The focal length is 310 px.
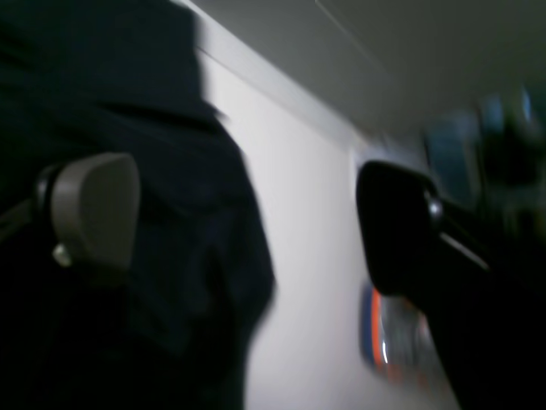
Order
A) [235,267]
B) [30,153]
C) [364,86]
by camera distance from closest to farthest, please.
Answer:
[30,153]
[235,267]
[364,86]

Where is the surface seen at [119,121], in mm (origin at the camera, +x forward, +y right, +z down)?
(255, -131, -72)

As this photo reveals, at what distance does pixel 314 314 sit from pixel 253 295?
92mm

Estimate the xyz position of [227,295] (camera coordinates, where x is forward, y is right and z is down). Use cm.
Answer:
(28.9, -4.3, 8.5)

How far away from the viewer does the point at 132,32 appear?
11.03 inches

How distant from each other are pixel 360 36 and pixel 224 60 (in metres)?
0.167

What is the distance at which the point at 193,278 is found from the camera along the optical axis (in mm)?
270

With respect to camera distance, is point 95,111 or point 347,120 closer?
point 95,111

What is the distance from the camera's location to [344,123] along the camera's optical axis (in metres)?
0.508

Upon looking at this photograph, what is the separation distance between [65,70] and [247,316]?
26.6 centimetres

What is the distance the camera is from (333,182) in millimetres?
448

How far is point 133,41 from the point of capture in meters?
0.280

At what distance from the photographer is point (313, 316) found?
364 mm

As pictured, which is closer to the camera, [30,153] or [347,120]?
[30,153]

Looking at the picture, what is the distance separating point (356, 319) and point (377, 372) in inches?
3.00

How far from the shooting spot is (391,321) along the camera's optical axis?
41.7 cm

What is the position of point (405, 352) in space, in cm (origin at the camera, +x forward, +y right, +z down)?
(41.9, 16.9, 19.0)

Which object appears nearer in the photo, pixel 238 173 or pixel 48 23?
pixel 48 23

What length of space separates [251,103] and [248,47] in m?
0.080

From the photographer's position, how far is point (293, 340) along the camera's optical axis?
0.335m

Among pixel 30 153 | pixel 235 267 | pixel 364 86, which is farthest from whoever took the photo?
pixel 364 86

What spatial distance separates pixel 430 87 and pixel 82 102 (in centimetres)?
44.2

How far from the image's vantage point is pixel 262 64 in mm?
403
